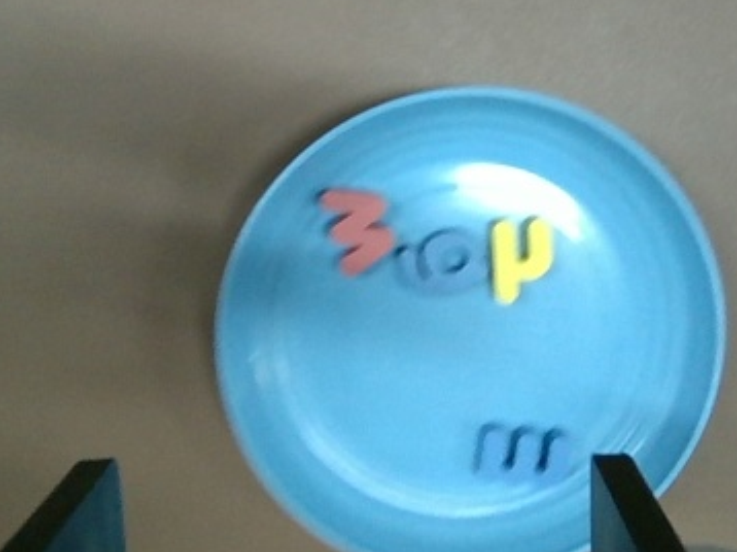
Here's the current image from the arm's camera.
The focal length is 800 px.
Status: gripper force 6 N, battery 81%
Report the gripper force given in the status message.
6 N
In the wrist cam, what up/down offset separates the end effector's pointing axis from the blue plate at pixel [363, 501] in mm?
Nudge it 91 millimetres down.
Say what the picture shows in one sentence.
The picture shows a blue plate holding several colourful letter- or number-shaped pieces, seen from above with gripper fingers at the bottom edge.
How much does the wrist need to advance for the fingertips to be even with the blue plate at pixel [363, 501] in mm?
Around 150 millimetres to go.
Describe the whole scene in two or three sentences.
A round, shiny plate lies on a plain brownish-grey surface, with a few colourful letter- or number-shaped pieces on it. Red, blue and yellow pieces sit in a row toward the upper part, and another blue piece with three prongs lies lower down. The dark tips of a gripper show at the bottom of the slightly blurry view.
